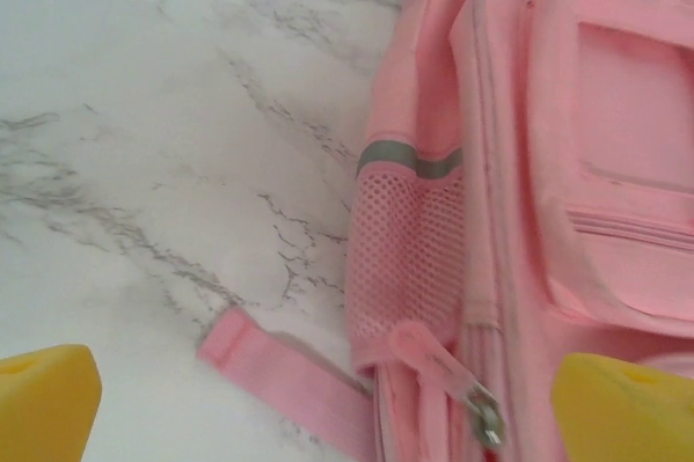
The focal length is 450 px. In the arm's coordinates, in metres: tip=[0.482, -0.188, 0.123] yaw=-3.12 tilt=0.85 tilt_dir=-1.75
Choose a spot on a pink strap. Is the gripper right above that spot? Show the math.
Pink strap: pixel (283, 381)
Going straight down, the gripper lands at: (270, 378)
Offset right in the picture ≈ 0.006 m
Offset up in the picture ≈ -0.001 m
Picture right, in the arm's axes = (cos(yaw), sin(yaw)) = (cos(-3.12), sin(-3.12)) = (-1.000, -0.022)
Picture up, in the arm's axes = (-sin(yaw), cos(yaw)) = (0.022, -1.000)
Move = offset right × picture right + offset up × picture up = 0.006 × (-1.000, -0.022) + (-0.001) × (0.022, -1.000) = (-0.006, 0.001) m
New position = tip + move = (0.482, -0.188) + (-0.006, 0.001) = (0.476, -0.187) m
Distance to move = √((-0.006)² + 0.001²) = 0.006 m
Lined up (within 0.02 m)? 0.006 < 0.02, so yes
